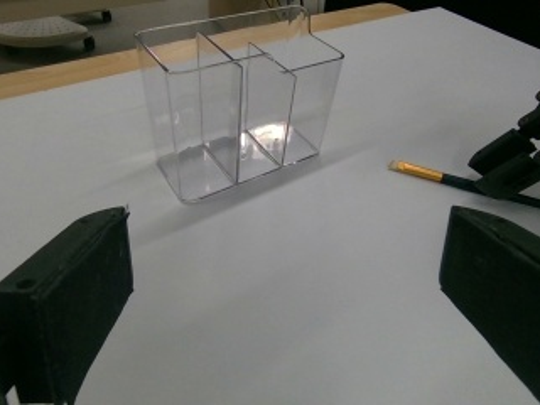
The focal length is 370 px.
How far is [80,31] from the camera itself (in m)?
1.543

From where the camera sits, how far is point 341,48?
468 mm

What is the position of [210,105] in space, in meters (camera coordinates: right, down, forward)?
(-0.036, -0.057, 0.214)

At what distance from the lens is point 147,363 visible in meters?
0.183

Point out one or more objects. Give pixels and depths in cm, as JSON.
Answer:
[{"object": "brush", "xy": [422, 171], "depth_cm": 30.4}, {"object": "organizer", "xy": [240, 100], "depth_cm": 22.0}]

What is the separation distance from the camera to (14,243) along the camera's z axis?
22.4 cm

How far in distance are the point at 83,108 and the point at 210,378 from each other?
0.894 ft

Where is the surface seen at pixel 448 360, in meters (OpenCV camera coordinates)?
(0.095, 0.085, 0.201)

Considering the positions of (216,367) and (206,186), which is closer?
(216,367)

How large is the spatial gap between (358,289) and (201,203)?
0.122 m

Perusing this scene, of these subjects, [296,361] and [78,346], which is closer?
[78,346]

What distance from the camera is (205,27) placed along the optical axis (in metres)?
0.246

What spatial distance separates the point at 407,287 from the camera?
0.231 m

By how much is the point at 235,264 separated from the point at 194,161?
0.072 meters

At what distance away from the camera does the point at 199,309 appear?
207mm

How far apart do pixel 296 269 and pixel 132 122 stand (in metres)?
0.203

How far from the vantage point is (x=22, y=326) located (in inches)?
2.33

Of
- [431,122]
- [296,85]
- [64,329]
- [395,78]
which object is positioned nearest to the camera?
[64,329]
